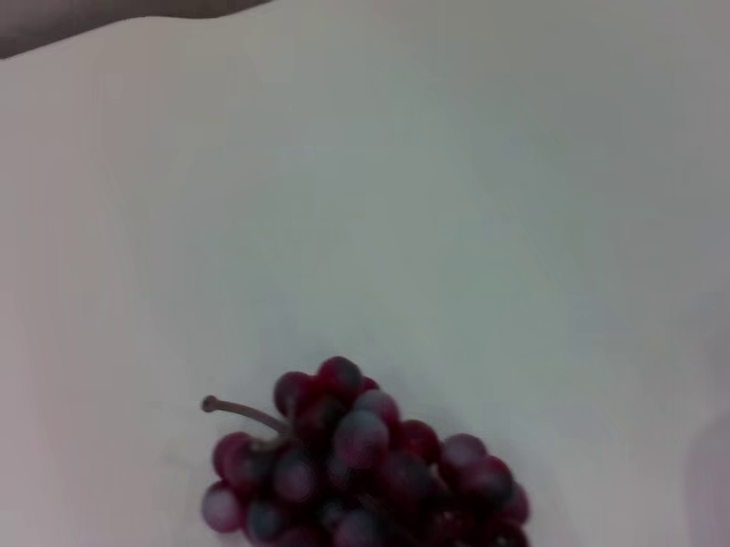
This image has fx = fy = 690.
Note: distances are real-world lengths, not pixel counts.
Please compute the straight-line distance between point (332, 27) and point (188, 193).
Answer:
129 millimetres
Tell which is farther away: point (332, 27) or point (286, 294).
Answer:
point (332, 27)
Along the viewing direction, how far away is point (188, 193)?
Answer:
337 millimetres
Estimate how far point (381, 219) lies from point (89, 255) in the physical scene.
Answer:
135 millimetres
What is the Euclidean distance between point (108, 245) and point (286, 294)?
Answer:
88 millimetres
